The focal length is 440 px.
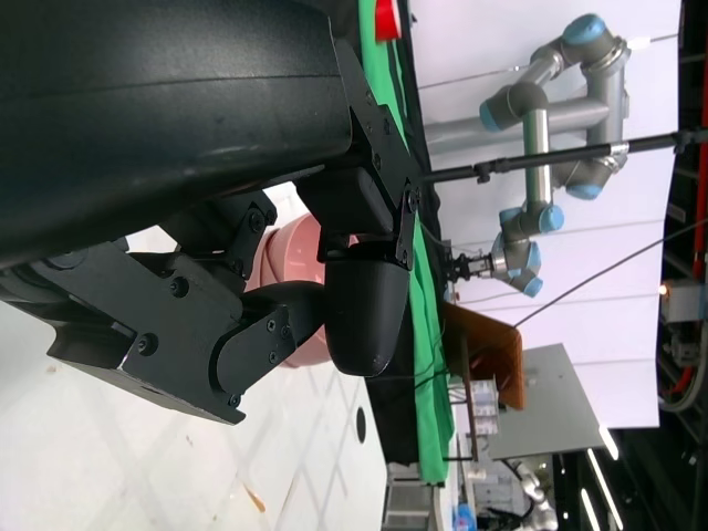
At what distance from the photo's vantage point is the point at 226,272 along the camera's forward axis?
12.9 cm

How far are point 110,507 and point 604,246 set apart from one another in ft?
7.724

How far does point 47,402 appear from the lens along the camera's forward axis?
20.9 cm

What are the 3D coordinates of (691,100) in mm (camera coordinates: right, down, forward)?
(3190, -1593, 4173)

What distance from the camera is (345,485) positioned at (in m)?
0.622

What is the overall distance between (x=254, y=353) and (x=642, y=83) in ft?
7.153

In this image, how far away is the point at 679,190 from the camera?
479.9cm

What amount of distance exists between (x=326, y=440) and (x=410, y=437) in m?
0.548

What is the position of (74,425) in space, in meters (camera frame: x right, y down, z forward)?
(-0.146, 0.082, 0.221)

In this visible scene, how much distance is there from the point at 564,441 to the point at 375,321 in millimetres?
1580

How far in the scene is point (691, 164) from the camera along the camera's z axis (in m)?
4.672

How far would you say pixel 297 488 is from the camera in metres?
0.469

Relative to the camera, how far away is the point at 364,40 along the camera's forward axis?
0.786 metres

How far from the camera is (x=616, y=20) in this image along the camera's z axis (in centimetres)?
173.2

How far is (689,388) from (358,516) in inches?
182.32

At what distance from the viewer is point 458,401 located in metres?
1.447

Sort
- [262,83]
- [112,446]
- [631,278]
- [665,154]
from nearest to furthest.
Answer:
[262,83] < [112,446] < [665,154] < [631,278]

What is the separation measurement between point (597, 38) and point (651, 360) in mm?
1714

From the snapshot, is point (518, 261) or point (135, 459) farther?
point (518, 261)

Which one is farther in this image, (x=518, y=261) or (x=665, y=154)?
(x=665, y=154)

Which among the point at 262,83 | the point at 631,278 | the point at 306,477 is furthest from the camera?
the point at 631,278

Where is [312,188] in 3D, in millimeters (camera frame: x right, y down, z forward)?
(-14, -22, 126)

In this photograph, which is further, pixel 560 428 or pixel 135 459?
pixel 560 428
